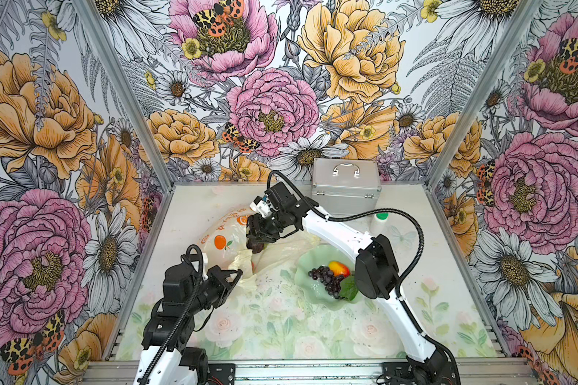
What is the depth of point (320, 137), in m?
1.11
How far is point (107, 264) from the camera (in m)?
0.86
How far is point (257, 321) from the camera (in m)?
0.85
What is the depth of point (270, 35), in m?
0.84
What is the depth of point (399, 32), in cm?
83.7
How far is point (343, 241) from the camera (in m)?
0.64
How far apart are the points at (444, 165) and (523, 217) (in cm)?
44.0
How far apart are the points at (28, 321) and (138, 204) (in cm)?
51.7
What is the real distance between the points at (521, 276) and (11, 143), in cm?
131.0
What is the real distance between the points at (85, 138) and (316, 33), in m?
0.74
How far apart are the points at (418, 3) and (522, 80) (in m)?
0.38
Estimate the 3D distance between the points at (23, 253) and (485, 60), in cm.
136.3
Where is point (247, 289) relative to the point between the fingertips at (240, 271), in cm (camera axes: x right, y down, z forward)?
2.4, 4.5, -2.0
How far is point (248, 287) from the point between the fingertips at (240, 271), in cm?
5.5
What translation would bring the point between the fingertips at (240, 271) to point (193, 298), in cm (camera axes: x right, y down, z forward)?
-8.1, 3.0, -14.1
